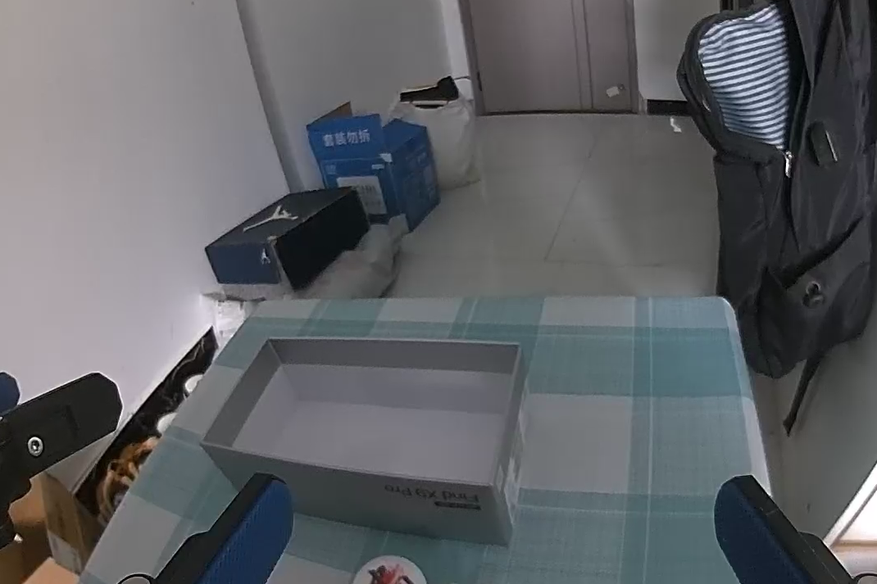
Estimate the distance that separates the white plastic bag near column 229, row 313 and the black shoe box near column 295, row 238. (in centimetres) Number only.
24.7
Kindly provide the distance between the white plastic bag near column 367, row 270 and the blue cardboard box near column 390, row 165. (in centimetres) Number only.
37.8
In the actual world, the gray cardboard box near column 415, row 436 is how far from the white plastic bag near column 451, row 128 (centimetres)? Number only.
143.3
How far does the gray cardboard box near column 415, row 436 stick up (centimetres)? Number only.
6.0
